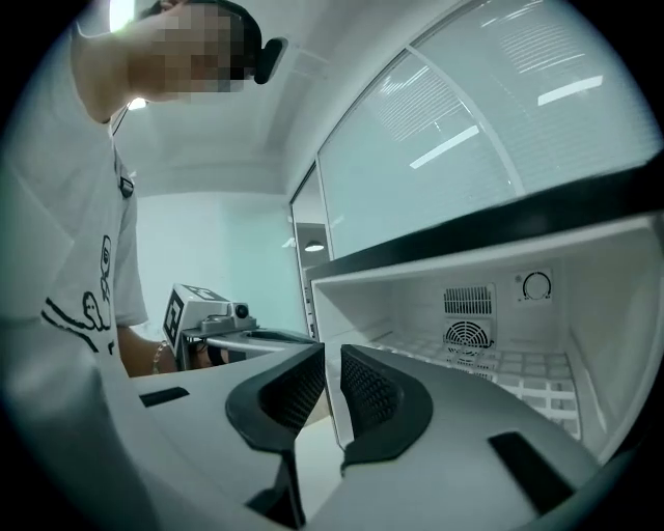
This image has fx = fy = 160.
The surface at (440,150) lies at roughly 18.3 in from the camera.
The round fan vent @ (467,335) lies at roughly 8.7 in from the camera.
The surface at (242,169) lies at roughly 73.6 in from the camera.
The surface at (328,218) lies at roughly 48.6 in from the camera.
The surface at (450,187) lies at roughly 18.5 in from the camera.
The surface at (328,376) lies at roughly 10.8 in from the camera.
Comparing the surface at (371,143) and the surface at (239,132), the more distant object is the surface at (239,132).
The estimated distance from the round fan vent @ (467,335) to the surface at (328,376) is 10.9 in.
